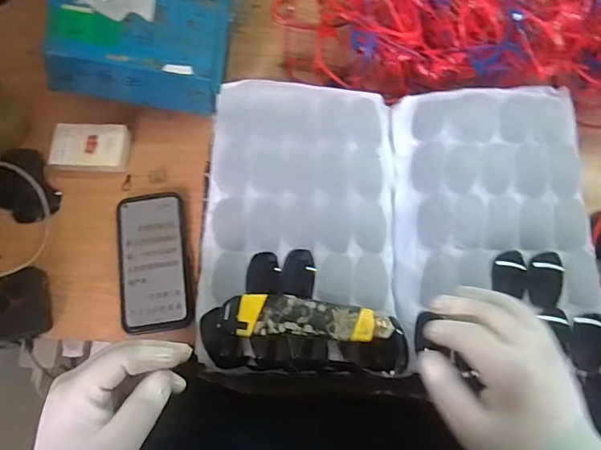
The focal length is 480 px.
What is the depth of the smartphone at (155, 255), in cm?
57.0
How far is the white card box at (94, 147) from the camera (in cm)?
60.4
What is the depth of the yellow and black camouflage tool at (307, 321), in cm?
44.9
